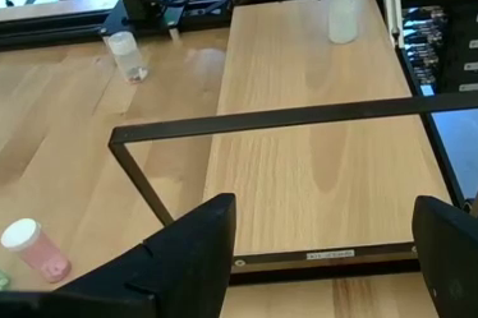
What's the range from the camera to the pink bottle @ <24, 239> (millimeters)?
That's 315 millimeters.

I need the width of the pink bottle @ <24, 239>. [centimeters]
Best guess: 2.6 centimeters.

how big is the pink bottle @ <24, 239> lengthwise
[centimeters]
I'd say 6.4 centimeters.

